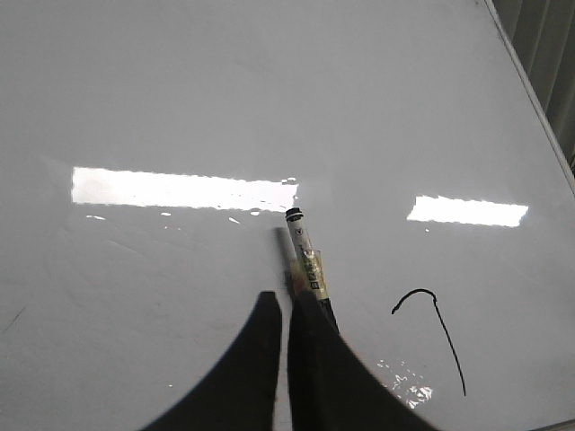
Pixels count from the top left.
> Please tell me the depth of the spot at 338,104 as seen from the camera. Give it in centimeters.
49.6 centimeters
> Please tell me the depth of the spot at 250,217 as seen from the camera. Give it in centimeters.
38.2 centimeters
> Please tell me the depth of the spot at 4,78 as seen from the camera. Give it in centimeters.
33.1 centimeters
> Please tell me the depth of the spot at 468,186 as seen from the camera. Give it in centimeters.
54.6 centimeters
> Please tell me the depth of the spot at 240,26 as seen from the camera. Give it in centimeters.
47.2 centimeters
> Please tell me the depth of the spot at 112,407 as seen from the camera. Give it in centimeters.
27.7 centimeters
